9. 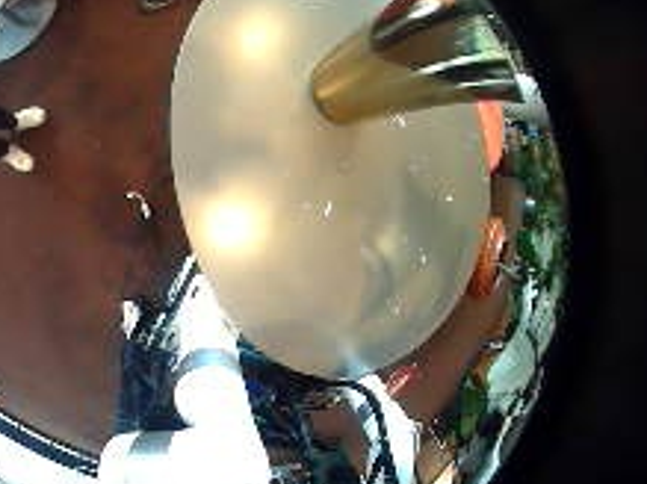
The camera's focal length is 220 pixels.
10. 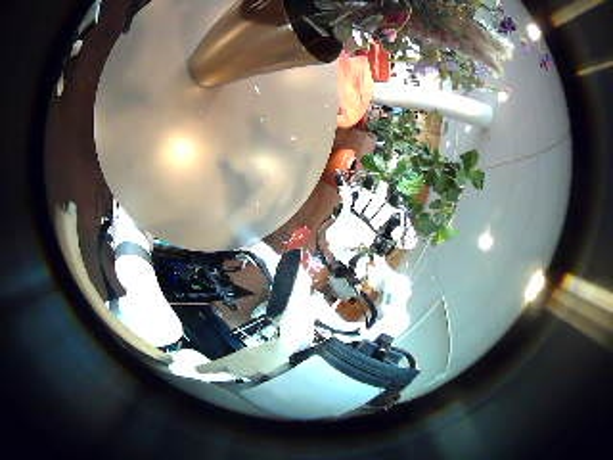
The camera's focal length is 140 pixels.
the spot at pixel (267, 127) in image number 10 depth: 45.2 centimeters.
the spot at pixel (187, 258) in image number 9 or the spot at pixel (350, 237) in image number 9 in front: The spot at pixel (350, 237) in image number 9.
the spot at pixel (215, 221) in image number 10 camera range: 36.5 centimeters.
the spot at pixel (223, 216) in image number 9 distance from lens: 28.4 centimeters.
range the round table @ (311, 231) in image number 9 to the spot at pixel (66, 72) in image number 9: 163.9 centimeters.
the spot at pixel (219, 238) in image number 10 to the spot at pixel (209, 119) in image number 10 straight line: 36.9 centimeters.
